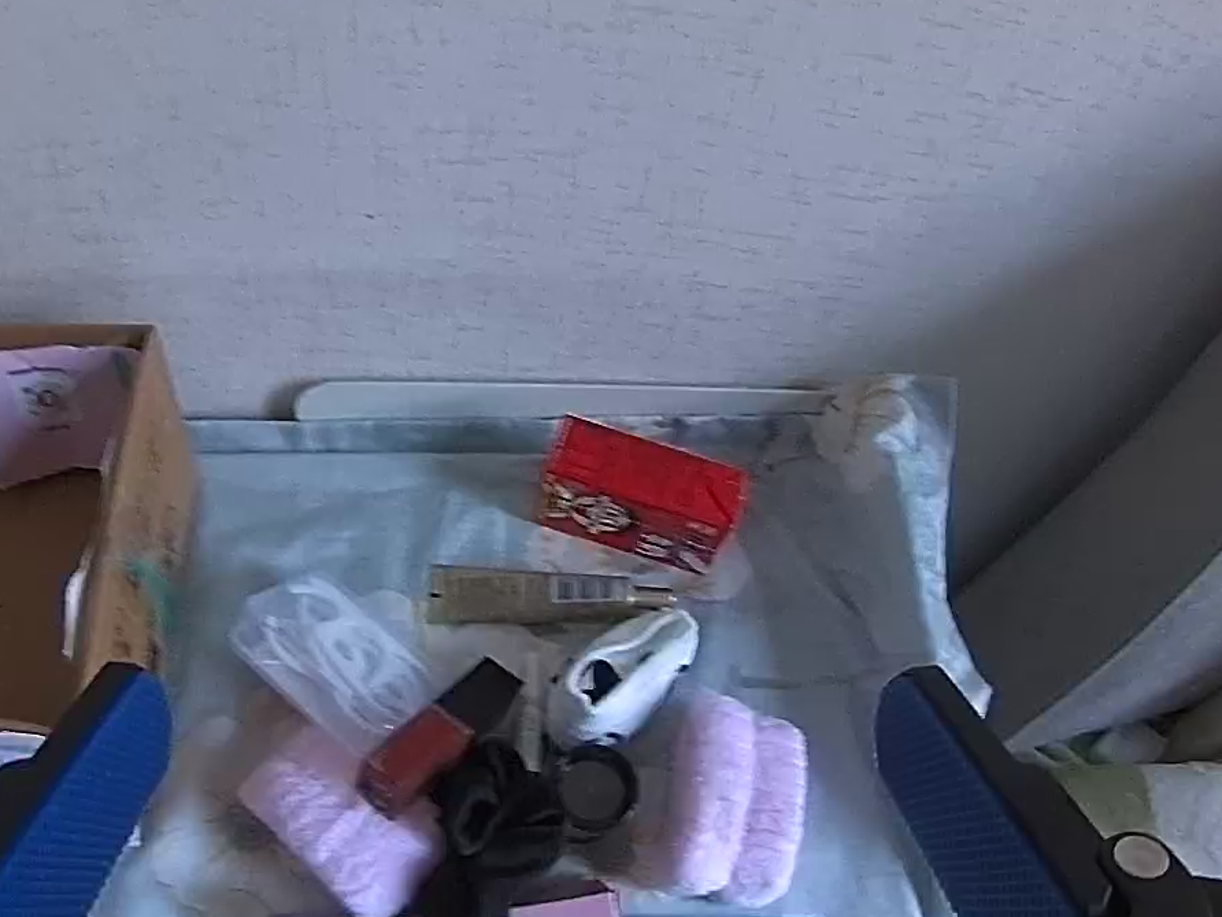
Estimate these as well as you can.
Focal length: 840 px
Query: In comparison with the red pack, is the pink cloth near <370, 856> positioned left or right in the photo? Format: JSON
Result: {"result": "left"}
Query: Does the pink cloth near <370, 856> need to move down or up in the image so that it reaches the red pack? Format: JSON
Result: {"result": "up"}
